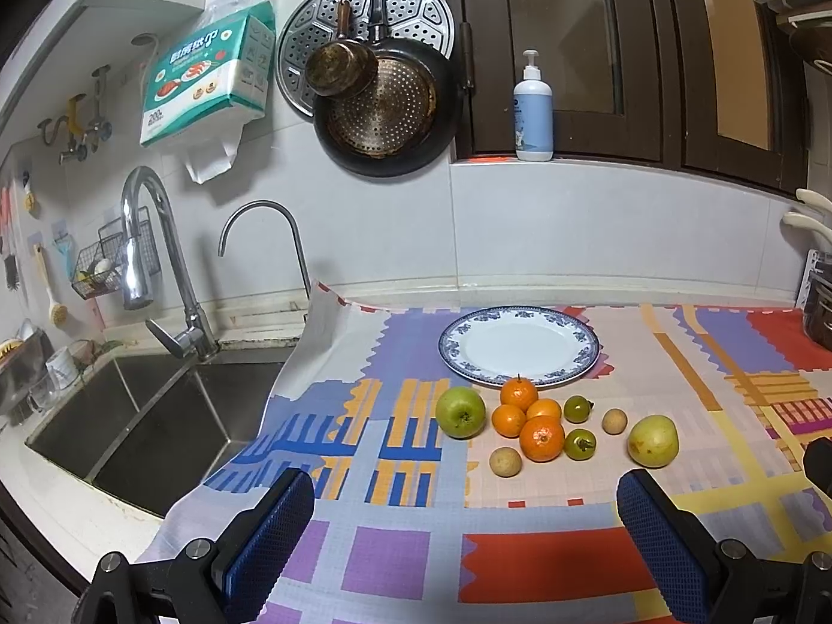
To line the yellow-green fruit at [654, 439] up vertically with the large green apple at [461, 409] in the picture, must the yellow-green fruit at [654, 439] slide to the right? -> no
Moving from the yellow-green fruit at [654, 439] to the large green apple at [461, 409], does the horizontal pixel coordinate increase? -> no
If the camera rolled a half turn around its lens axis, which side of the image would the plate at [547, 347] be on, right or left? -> left
